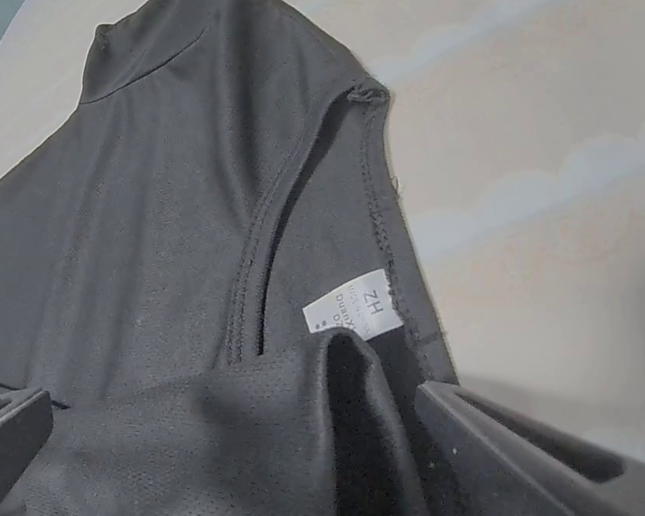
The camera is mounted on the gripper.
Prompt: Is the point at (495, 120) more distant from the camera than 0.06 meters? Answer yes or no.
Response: Yes.

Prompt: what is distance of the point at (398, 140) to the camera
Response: 0.147 meters.

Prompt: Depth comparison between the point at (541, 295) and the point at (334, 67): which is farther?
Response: The point at (334, 67).

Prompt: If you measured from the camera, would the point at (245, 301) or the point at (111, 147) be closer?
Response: The point at (245, 301).

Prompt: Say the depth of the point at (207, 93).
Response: 0.191 meters.

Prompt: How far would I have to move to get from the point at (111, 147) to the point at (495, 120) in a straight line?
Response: 0.219 meters.

